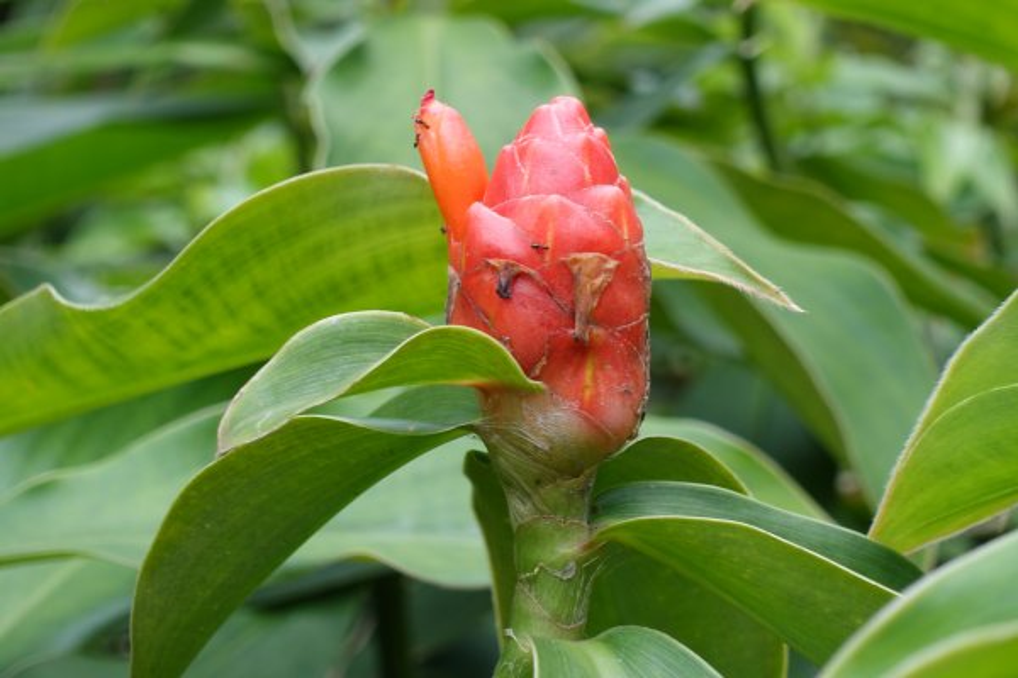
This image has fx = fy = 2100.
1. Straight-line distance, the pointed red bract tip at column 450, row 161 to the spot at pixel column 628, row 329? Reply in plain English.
Roughly 6.1 cm.
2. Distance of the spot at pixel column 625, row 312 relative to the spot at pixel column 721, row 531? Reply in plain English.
Approximately 5.7 cm.
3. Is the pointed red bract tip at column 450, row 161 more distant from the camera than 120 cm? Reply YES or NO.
NO.
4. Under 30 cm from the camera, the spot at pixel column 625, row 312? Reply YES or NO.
NO.
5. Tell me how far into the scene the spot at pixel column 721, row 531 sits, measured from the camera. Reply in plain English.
About 48.6 cm from the camera.
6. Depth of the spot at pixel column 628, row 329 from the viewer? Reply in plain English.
50.4 cm or so.
